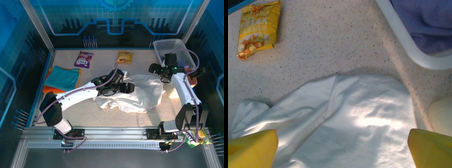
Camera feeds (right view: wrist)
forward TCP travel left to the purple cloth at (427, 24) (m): 0.15
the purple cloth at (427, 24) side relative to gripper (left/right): right
